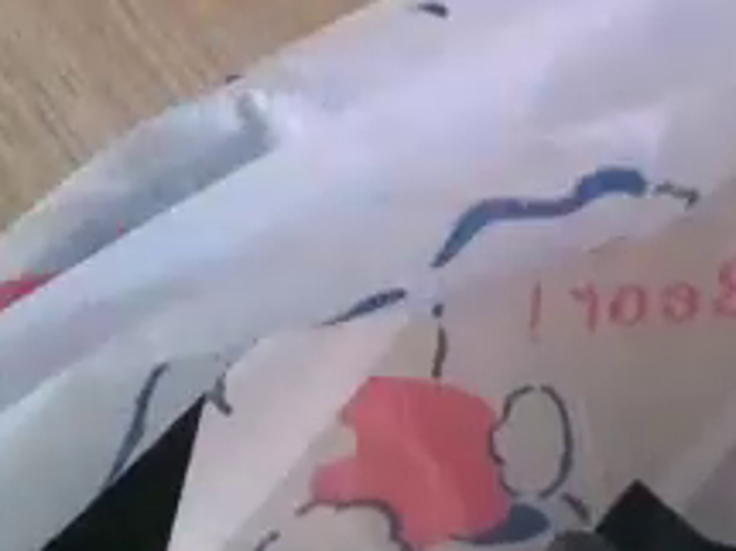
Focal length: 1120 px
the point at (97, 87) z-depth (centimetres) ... 28
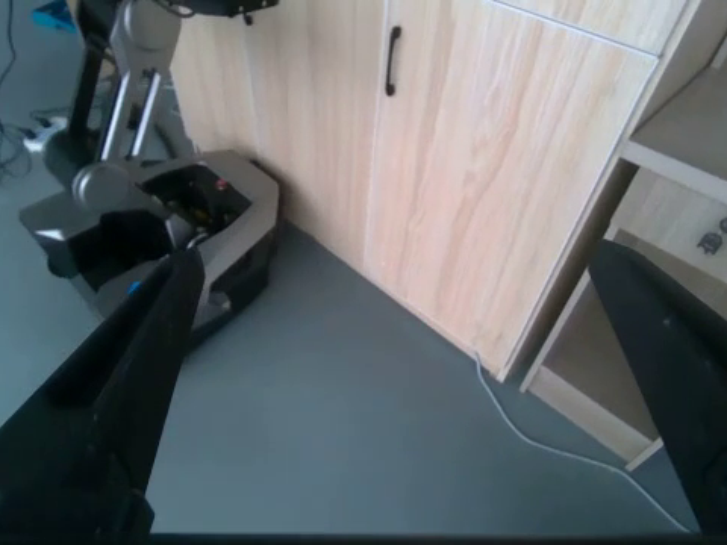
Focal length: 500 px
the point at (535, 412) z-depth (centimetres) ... 106
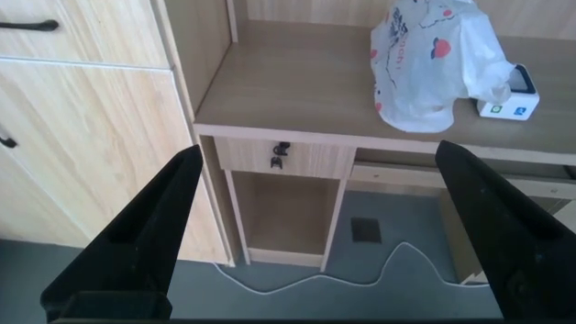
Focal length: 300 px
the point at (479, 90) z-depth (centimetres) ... 40
